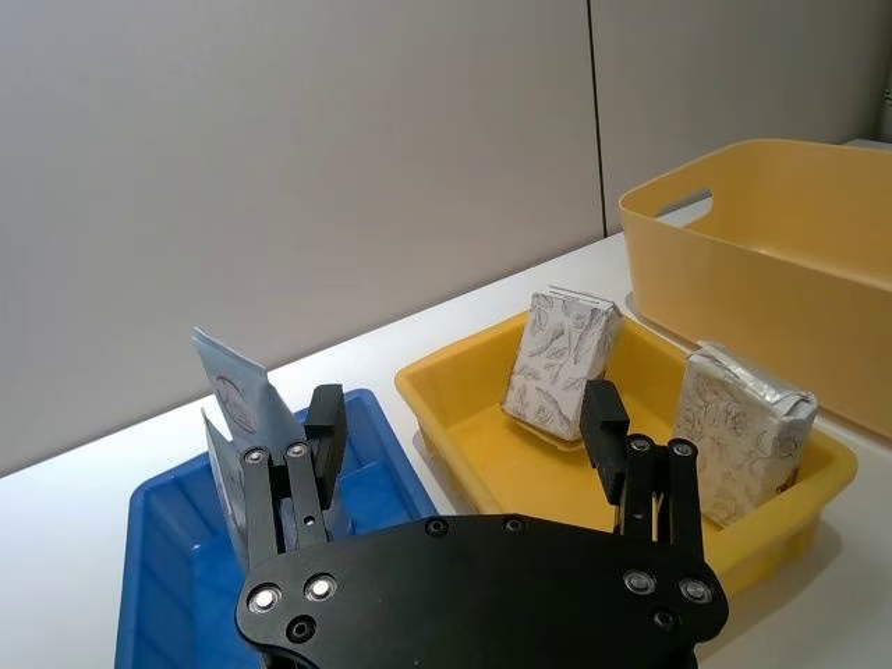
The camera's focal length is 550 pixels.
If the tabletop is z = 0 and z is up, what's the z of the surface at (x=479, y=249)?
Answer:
It's 4.6 centimetres up.
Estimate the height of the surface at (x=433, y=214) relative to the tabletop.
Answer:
Its height is 10.4 centimetres.
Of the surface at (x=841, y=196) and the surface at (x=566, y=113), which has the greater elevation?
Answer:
It's the surface at (x=566, y=113).
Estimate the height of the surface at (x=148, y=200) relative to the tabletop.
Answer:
It's 20.0 centimetres up.
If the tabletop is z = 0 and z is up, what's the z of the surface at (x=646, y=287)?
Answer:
Its height is 6.2 centimetres.
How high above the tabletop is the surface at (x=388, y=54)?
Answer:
Its height is 26.1 centimetres.
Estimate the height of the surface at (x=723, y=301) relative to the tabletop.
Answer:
Its height is 7.5 centimetres.
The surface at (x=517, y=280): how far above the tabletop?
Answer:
It's 0.0 centimetres up.
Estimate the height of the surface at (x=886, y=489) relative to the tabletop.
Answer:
It's 0.0 centimetres up.
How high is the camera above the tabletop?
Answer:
It's 30.4 centimetres up.
